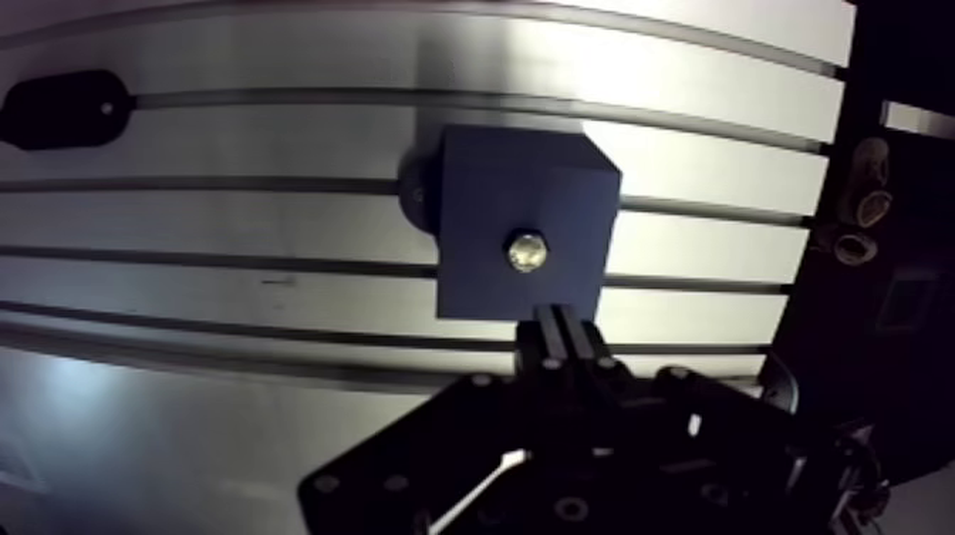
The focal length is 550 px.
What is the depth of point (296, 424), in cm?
35.5
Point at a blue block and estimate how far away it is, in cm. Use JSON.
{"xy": [483, 214], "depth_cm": 22.4}
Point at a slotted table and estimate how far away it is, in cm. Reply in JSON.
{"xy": [284, 59], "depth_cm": 25.6}
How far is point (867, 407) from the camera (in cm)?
169.2
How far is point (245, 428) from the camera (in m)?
0.36
